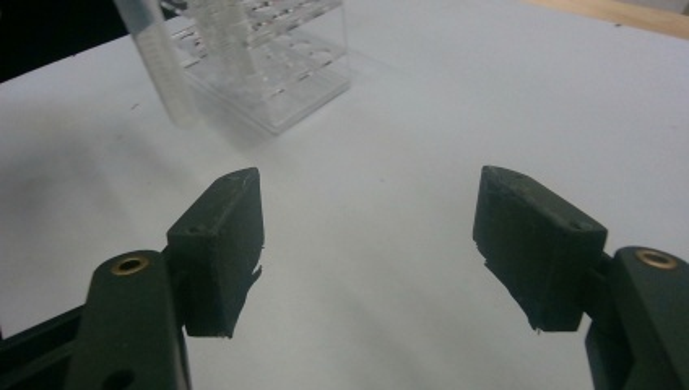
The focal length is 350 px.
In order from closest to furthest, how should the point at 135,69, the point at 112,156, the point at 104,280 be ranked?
1. the point at 104,280
2. the point at 112,156
3. the point at 135,69

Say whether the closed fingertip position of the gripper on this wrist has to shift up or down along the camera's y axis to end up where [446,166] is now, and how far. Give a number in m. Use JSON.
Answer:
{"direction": "up", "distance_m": 0.025}

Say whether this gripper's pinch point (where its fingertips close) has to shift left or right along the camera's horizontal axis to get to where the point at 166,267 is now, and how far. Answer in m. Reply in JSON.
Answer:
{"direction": "left", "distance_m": 0.043}

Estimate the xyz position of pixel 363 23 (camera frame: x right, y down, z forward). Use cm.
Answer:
(2.0, -18.0, 37.1)

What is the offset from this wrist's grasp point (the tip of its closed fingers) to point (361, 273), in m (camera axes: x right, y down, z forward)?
(0.000, 0.035, 0.074)

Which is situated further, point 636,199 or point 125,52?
point 125,52

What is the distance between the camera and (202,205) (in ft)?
0.265

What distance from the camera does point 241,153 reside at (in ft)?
0.841

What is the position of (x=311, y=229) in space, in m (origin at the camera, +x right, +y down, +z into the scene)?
(-0.019, 0.021, 0.207)

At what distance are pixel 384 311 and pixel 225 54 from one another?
20.8 cm

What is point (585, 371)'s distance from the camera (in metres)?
0.147

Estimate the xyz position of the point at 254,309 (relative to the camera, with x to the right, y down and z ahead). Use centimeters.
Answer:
(-4.5, 5.8, 17.8)

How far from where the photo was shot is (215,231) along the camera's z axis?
7.1cm

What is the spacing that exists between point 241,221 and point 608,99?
11.34 inches

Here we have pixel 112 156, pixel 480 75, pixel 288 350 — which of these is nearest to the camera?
pixel 288 350

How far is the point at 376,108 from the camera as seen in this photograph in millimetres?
276

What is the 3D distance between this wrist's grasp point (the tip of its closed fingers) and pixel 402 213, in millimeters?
99

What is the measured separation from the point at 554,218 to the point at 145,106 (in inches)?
12.99

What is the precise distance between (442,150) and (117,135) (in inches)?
10.04

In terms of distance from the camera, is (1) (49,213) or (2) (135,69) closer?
(1) (49,213)

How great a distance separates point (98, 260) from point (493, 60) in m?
0.328

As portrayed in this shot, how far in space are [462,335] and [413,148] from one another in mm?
126

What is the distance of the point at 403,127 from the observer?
25.8cm

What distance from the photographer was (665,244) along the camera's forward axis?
18.0 cm

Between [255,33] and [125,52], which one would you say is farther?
[125,52]

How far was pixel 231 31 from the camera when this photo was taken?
0.229 m

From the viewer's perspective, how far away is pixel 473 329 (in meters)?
0.162
